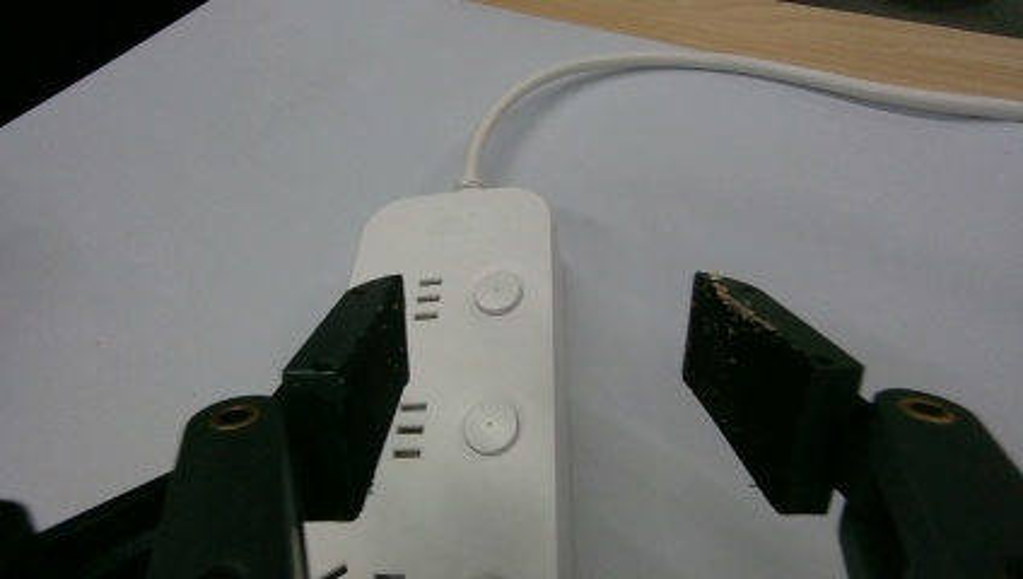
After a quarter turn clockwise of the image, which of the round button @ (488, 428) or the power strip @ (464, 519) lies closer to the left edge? the power strip
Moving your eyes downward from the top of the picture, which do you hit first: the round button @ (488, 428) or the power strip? the round button
